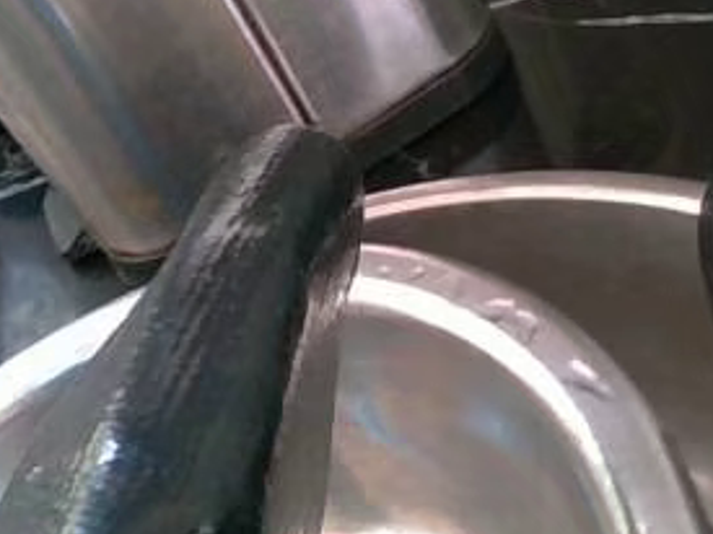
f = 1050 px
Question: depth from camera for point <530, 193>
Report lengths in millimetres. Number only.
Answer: 144

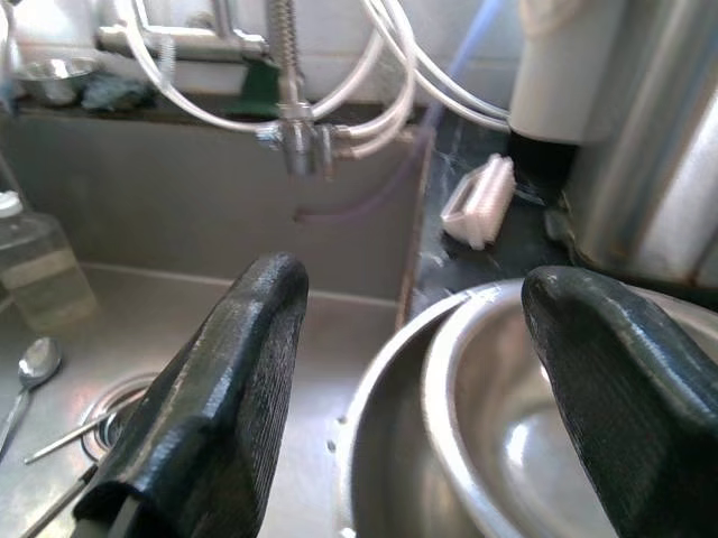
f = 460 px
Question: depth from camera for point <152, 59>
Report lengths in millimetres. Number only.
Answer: 436

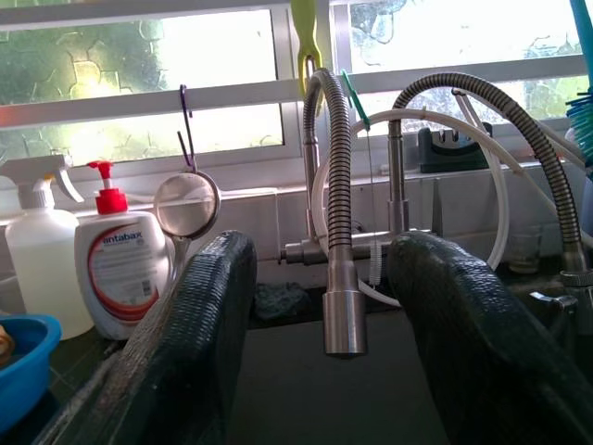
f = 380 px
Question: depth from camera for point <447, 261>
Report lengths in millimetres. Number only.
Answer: 74

